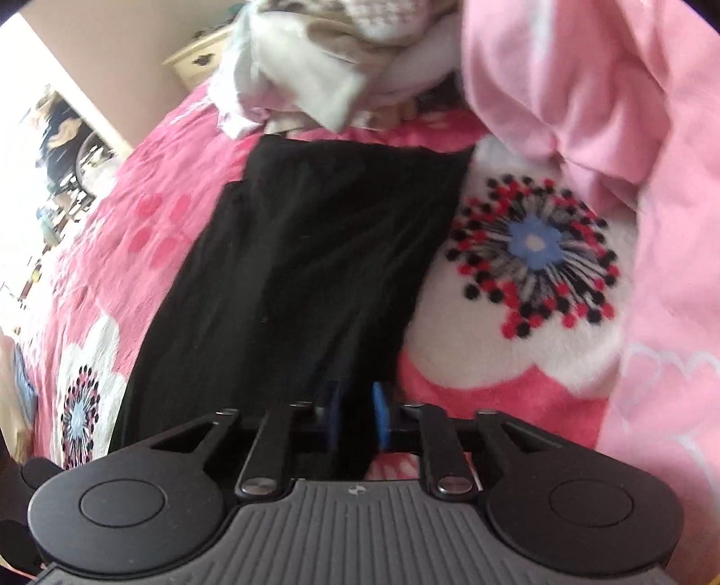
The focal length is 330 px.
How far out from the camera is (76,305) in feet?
1.217

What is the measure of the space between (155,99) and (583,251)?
5.739 ft

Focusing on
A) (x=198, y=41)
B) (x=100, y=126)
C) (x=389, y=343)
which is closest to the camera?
(x=389, y=343)

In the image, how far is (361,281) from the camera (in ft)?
0.669

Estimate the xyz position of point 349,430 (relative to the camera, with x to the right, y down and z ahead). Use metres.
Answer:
(-0.004, 0.055, 0.147)

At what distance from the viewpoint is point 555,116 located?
163mm

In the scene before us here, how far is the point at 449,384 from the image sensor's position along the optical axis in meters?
0.175

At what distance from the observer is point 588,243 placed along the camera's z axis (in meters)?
0.184

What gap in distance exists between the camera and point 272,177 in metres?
0.266

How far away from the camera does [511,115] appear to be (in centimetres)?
20.2

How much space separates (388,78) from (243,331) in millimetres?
239

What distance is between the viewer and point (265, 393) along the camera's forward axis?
0.196 m

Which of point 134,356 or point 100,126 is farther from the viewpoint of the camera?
point 100,126

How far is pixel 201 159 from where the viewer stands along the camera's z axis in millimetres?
410

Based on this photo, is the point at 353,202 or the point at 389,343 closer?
the point at 389,343

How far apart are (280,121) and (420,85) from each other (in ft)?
0.607

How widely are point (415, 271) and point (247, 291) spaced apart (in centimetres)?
12.2

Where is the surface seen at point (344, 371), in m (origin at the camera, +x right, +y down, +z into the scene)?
(-0.007, 0.033, 0.176)

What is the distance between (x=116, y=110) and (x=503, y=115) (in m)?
1.659

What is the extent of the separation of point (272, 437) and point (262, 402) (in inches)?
5.07

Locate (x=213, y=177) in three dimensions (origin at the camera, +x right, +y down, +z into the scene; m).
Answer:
(-0.182, -0.167, 0.372)

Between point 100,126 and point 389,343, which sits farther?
point 100,126

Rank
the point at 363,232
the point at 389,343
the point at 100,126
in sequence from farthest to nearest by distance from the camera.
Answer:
the point at 100,126 → the point at 363,232 → the point at 389,343
